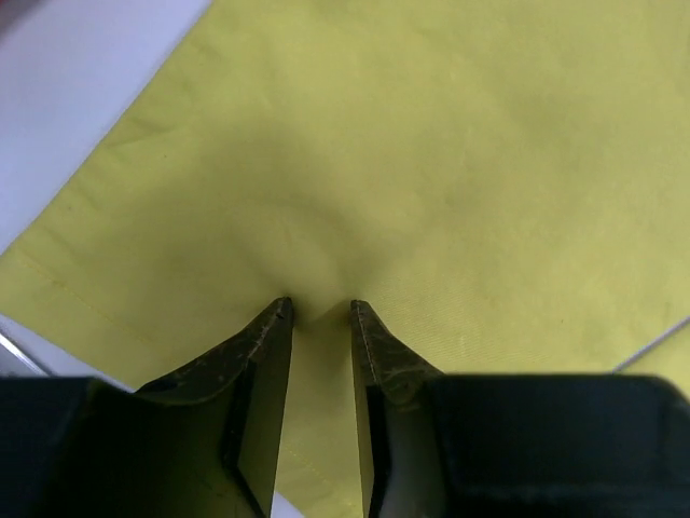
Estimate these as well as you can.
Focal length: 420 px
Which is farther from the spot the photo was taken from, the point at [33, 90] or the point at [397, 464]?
The point at [33, 90]
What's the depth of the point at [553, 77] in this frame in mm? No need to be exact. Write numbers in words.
One hundred thirty millimetres
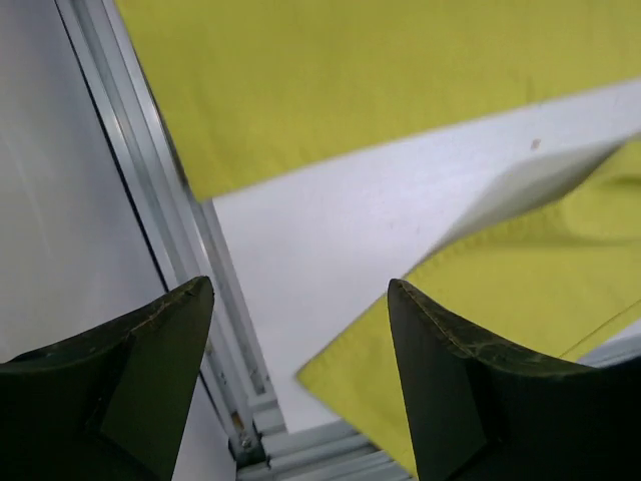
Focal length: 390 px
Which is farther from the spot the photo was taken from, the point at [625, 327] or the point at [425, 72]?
The point at [625, 327]
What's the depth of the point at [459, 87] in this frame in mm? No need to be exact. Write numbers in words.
Two hundred eighty-two millimetres
